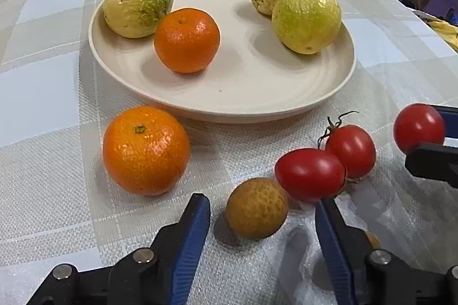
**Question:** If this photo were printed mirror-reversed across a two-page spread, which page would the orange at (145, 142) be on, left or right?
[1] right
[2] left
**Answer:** [1]

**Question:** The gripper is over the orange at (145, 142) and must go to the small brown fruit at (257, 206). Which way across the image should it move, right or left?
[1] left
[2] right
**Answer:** [2]

